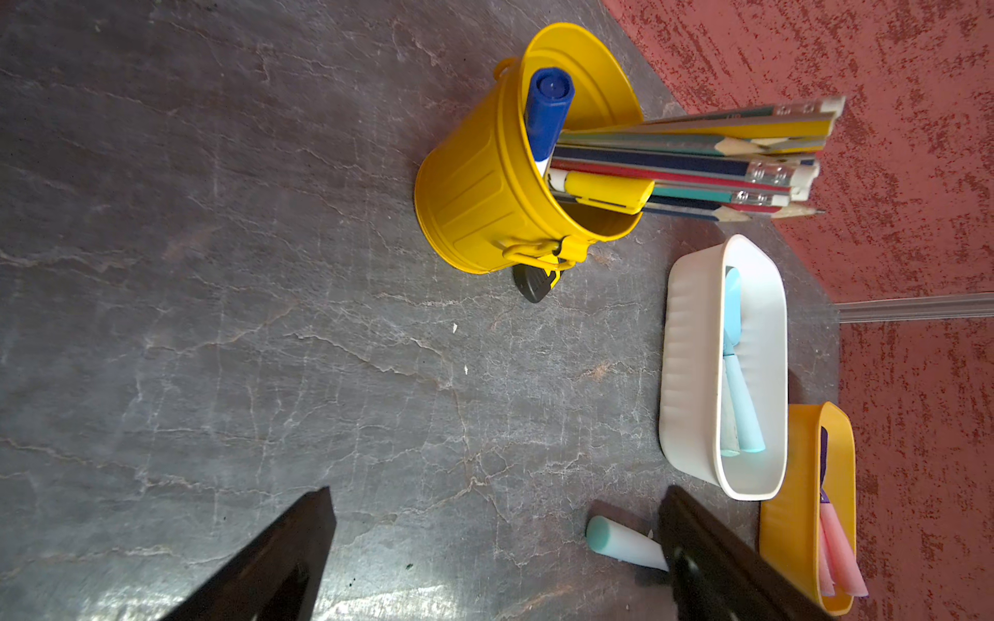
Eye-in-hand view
On the screen, to get to the white storage box located at (x=747, y=475), which vertical direction does the yellow bucket located at (x=492, y=218) need to take?
down
Should the robot move its gripper left or right to get away from the white storage box located at (x=747, y=475)?
left
If the gripper moves 60 millimetres straight forward, do its fingertips undershoot the position level with the yellow bucket located at (x=492, y=218)? (Y/N)
Y
From the camera's view, to reach the white storage box located at (x=747, y=475), which way must the yellow bucket located at (x=492, y=218) travel horizontally?
right
